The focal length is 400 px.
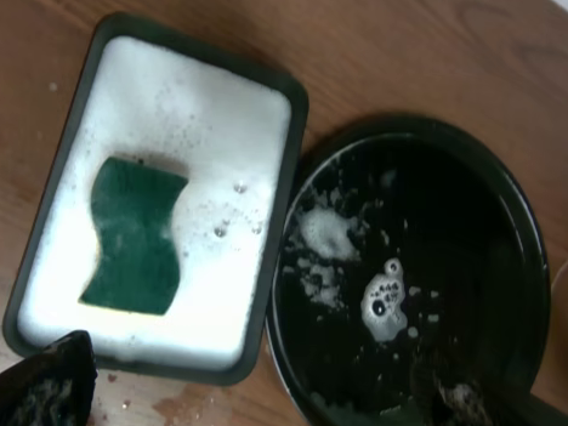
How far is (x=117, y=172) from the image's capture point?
0.969 feet

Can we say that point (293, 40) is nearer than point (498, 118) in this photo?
Yes

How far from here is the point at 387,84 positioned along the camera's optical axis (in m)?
0.445

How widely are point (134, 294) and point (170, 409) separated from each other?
0.368ft

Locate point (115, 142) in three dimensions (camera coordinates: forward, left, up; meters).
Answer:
(0.311, 0.137, 0.057)

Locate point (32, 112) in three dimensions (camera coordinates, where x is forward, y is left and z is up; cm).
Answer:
(30.4, 20.5, 8.2)

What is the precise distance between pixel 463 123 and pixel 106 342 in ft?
1.467

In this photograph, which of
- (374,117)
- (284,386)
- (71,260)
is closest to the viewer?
(71,260)

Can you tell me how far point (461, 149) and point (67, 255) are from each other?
0.413 meters

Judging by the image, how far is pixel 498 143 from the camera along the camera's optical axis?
1.642ft

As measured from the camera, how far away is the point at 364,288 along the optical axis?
1.326 ft

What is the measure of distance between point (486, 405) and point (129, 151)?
30.6 cm

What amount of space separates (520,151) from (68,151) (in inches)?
20.17

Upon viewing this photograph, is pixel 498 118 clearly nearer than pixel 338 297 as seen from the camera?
No

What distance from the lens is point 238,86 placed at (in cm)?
35.5

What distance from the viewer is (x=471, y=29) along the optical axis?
502mm

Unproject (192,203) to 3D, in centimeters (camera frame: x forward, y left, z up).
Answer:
(33.6, 8.0, 0.8)

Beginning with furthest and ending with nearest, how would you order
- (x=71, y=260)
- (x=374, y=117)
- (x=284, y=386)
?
1. (x=374, y=117)
2. (x=284, y=386)
3. (x=71, y=260)

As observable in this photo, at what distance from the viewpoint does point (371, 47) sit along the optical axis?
0.441 m

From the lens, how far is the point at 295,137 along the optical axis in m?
0.368

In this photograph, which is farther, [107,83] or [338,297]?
[338,297]

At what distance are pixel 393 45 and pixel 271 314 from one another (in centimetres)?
32.5

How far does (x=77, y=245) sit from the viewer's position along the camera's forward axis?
287 millimetres
